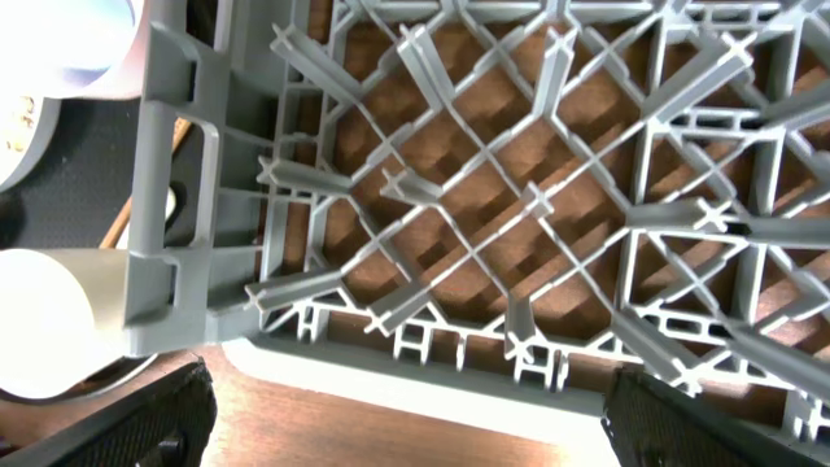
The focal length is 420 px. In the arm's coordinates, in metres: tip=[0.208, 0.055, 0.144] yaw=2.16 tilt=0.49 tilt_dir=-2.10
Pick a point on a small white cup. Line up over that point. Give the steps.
Small white cup: at (52, 323)
Where the gripper would land: (471, 295)
Gap right in the image ~ -0.198 m
Gap up in the image ~ -0.010 m
Image right, in the arm's axes = (cos(yaw), sin(yaw)) = (cos(2.16), sin(2.16)) = (-0.556, 0.831)
Image up, in the arm's axes = (-sin(yaw), cos(yaw)) = (-0.831, -0.556)
Move = gap right * image right + gap up * image up = -0.198 * (-0.556, 0.831) + (-0.010) * (-0.831, -0.556) = (0.118, -0.159) m
New position = tip + move = (0.208, 0.055) + (0.118, -0.159) = (0.326, -0.104) m
Length of the move = sqrt(0.118**2 + (-0.159)**2) = 0.198 m
Lined up before moving (within 0.02 m)? 0.198 >= 0.02, so no
